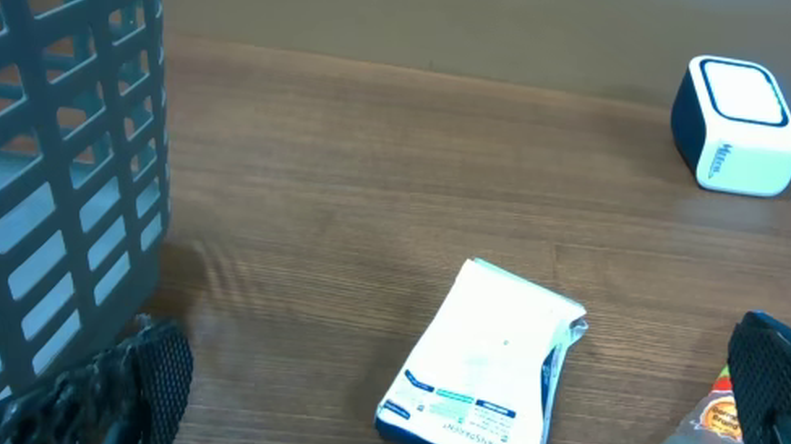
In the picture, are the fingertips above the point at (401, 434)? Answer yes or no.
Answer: yes
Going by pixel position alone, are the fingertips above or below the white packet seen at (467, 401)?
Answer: above
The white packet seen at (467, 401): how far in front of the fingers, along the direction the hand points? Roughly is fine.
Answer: 10 centimeters
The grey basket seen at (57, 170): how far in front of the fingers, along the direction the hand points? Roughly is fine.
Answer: 10 centimeters
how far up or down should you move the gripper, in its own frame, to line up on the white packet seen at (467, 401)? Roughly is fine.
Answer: 14 centimeters down
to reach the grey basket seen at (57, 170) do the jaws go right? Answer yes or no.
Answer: no
